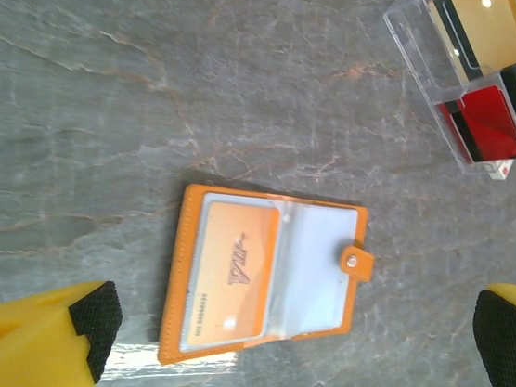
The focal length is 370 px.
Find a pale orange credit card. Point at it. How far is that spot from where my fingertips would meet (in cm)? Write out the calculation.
Where the fingertips would meet: at (297, 300), depth ≈ 9.4 cm
Pale orange credit card: at (227, 299), depth ≈ 22.8 cm
Ahead = object depth - fingertip depth = 22.8 - 9.4 = 13.4 cm
Right of the fingertips ≈ -4.2 cm
Down from the fingertips ≈ 4.9 cm
Total distance = √(ahead² + right² + down²) = √(13.4² + (-4.2)² + 4.9²) = 14.9 cm
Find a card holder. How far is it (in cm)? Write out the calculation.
Pixel: (269, 266)
Edge pixels: (261, 343), (279, 196)
Size in pixels = √((279 - 261)² + (343 - 196)²) = 148 px
Actual size ≈ 10.0 cm
Depth = focal length · actual size / size in pixels = 370 · 10.0 / 148 = 25.0 cm
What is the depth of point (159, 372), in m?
0.219
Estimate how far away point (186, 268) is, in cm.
21.1
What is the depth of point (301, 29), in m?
0.267
